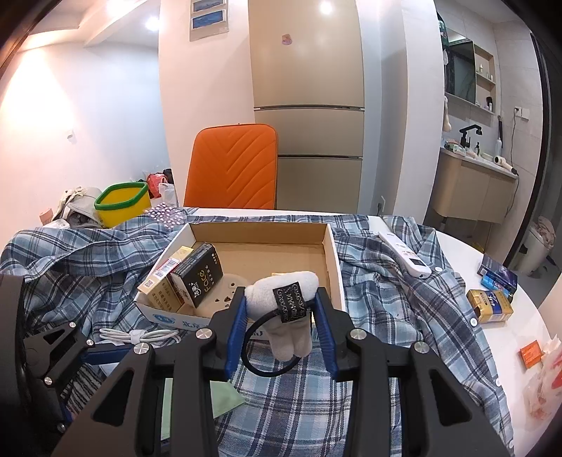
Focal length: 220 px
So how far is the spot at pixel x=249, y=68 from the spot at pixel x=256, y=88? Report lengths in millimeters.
579mm
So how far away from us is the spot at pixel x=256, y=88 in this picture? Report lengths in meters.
0.815m
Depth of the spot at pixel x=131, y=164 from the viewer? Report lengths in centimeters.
235.4cm
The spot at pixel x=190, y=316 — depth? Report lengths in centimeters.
19.5cm
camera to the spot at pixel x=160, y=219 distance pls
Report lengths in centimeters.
39.9cm
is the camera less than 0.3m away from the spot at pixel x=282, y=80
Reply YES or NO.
NO
